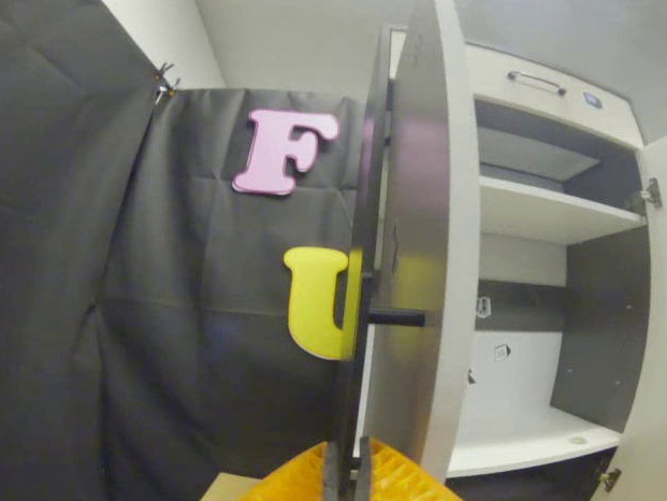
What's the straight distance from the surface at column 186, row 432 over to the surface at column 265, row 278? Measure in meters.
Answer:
About 0.532 metres.
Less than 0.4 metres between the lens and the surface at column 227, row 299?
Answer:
No.
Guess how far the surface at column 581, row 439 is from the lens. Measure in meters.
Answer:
About 0.412 metres.
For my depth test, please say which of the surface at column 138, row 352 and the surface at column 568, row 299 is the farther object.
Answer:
The surface at column 138, row 352.
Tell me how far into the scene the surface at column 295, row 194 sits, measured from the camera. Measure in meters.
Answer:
About 0.881 metres.
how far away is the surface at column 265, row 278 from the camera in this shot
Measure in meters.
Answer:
About 0.839 metres.
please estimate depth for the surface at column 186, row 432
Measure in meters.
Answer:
About 0.742 metres.
